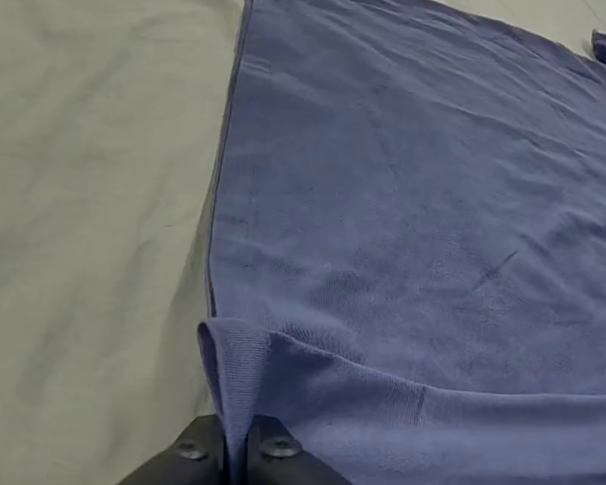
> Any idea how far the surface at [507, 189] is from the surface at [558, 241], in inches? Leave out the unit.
1.8
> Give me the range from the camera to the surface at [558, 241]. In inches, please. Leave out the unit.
9.4
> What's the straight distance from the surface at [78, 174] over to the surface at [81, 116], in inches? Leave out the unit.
1.8
